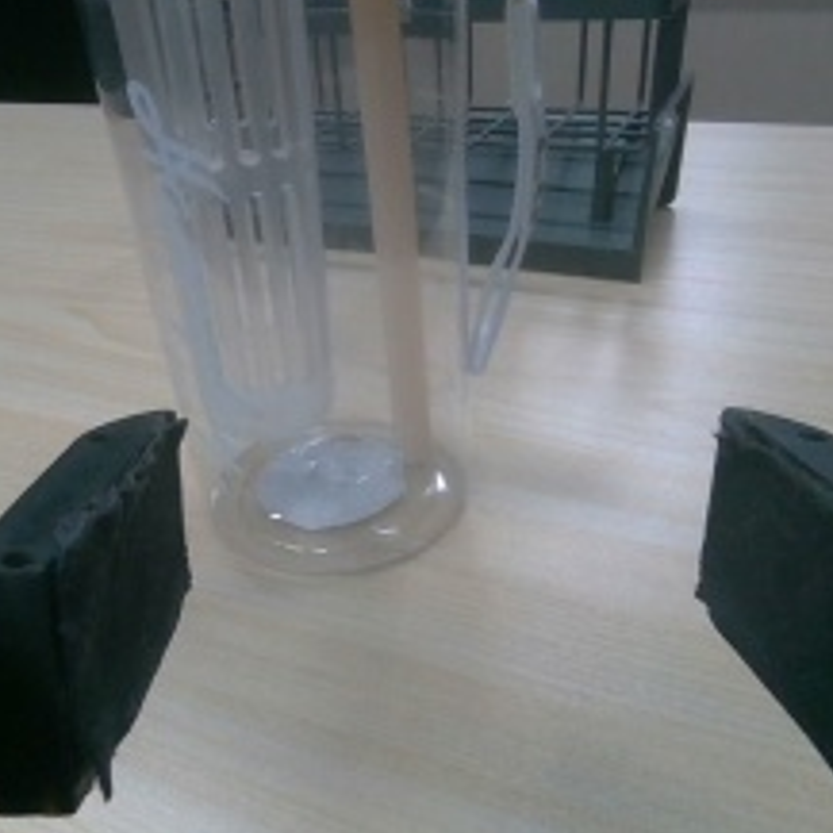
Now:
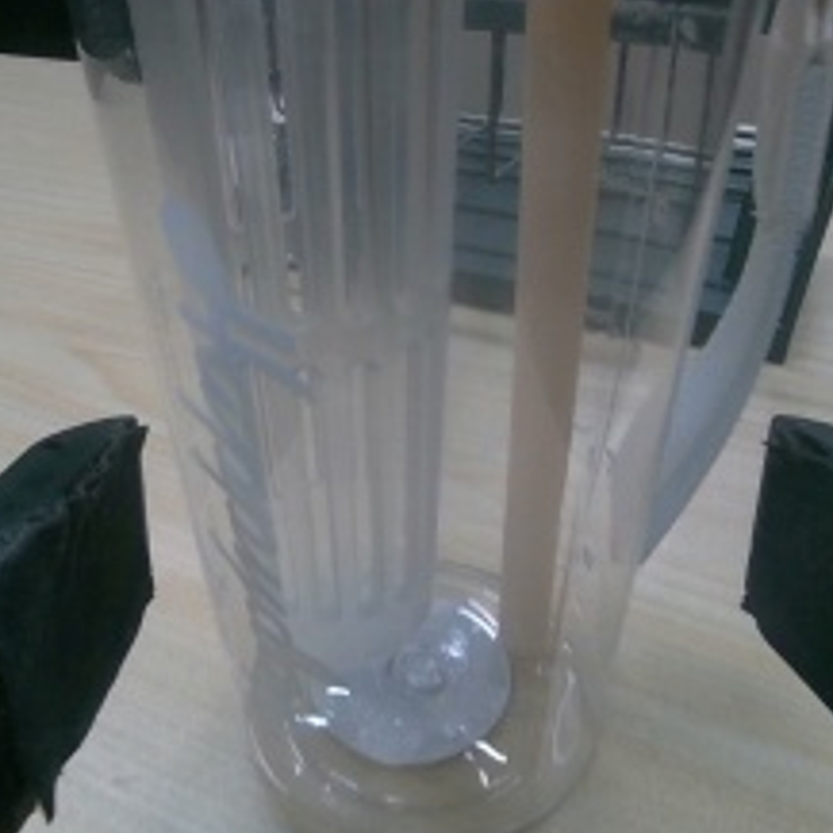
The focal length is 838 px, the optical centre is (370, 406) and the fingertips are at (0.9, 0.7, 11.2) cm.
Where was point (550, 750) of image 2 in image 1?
[427, 507]
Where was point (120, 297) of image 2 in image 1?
[108, 271]
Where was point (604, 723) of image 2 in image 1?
[468, 495]
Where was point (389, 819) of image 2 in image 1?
[317, 558]
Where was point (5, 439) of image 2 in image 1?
[20, 369]
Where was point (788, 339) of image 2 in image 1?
[640, 265]
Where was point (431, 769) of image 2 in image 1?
[345, 530]
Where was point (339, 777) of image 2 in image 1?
[282, 543]
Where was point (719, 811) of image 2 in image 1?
[551, 542]
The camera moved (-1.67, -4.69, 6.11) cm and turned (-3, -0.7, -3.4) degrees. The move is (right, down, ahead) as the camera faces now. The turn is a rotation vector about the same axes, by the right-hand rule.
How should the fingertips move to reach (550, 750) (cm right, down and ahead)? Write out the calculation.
In image 1: (427, 507)
Lens distortion: small
With the camera's turn undone = (427, 507) rotated by (3, 0.7, 3.4) degrees = (432, 466)
Parallax in y = 466 - 750 = -284 px
Pixels from centre = 466 - 406 = 60 px
Depth = (focal length · move down - pixels from centre · move ahead) / parallax = (838 · (-4.69) - 60 · 6.11) / (-284) = (-3930.22 - 366.6) / (-284) = -4296.82 / (-284) = 15.1 cm
Right of the camera = (x - centre x) · depth / focal length = (550 - 370) · 15.1 / 838 = 3.2 cm
Down from the camera = (y - centre y) · depth / focal length = (750 - 406) · 15.1 / 838 = 6.2 cm
From the fingertips = (right, down, depth) - fingertips = (3.2, 6.2, 15.1) - (0.9, 0.7, 11.2) = (2.3, 5.5, 3.9) cm
Would the fingertips close on that exact spot? no
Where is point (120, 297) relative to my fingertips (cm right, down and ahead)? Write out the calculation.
In image 1: (108, 271)
Lens distortion: small
With the camera's turn undone = (108, 271) rotated by (3, 0.7, 3.4) degrees = (126, 211)
Parallax in y = 211 - 297 = -86 px
Pixels from centre = 211 - 406 = -195 px
Depth = (focal length · move down - pixels from centre · move ahead) / parallax = (838 · (-4.69) - (-195) · 6.11) / (-86) = (-3930.22 - (-1191.45)) / (-86) = -2738.77 / (-86) = 31.8 cm
Right of the camera = (x - centre x) · depth / focal length = (120 - 370) · 31.8 / 838 = -9.5 cm
Down from the camera = (y - centre y) · depth / focal length = (297 - 406) · 31.8 / 838 = -4.1 cm
From the fingertips = (right, down, depth) - fingertips = (-9.5, -4.1, 31.8) - (0.9, 0.7, 11.2) = (-10.4, -4.8, 20.6) cm
Would the fingertips close on that exact spot? no
